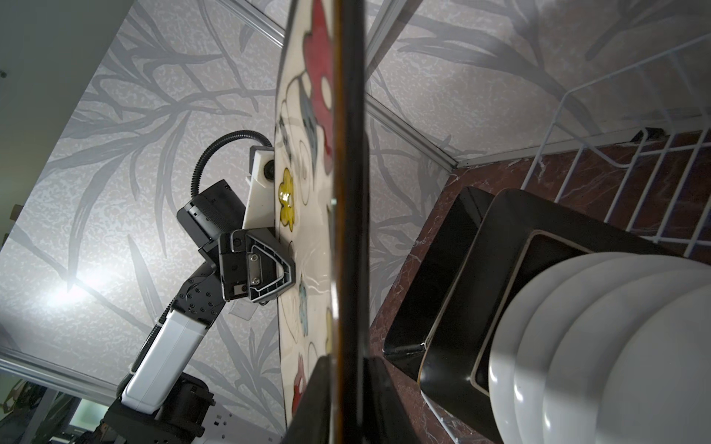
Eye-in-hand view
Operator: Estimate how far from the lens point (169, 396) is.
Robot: 39.0 cm
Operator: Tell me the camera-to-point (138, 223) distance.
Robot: 66.9 cm
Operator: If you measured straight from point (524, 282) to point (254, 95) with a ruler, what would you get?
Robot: 73.4 cm
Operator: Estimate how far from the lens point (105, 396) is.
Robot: 67.7 cm
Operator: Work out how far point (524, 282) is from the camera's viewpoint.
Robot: 21.2 cm
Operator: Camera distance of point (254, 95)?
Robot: 69.3 cm
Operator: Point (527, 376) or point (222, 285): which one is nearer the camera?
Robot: point (527, 376)
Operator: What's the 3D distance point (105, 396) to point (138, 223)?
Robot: 45.1 cm
